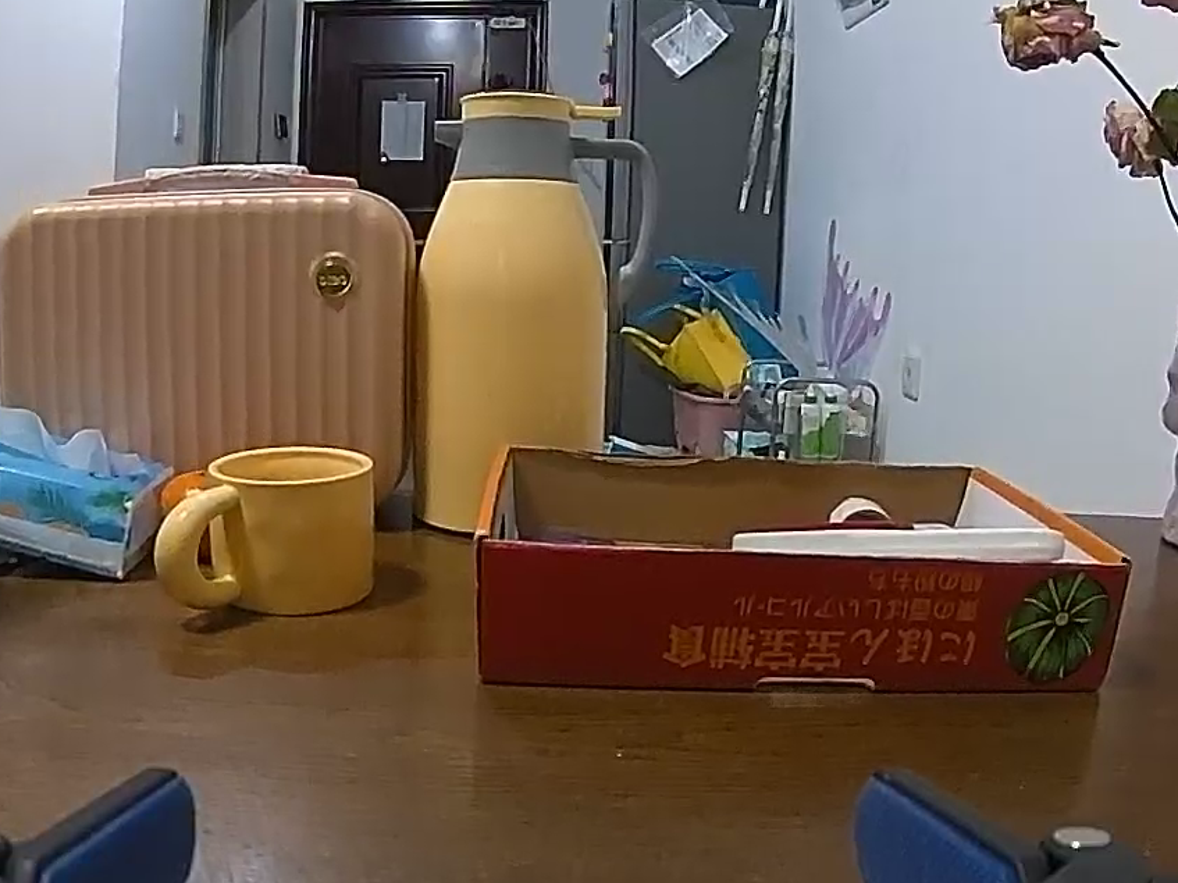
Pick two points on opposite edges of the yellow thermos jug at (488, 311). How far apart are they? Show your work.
Physical span ≈ 15.0 cm
Opposite edges: (417, 303), (618, 326)
Span in the image = √((618 - 417)² + (326 - 303)²) = 202 px
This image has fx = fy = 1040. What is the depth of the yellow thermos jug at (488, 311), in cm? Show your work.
Distance from the camera = focal length · physical span / span in the image = 1040 · 15.0 / 202 = 77.2 cm
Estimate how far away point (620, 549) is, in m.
0.470
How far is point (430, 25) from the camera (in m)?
4.647
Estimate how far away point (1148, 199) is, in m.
1.176
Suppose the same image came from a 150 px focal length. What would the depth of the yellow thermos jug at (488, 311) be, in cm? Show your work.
Distance from the camera = focal length · physical span / span in the image = 150 · 15.0 / 202 = 11.1 cm
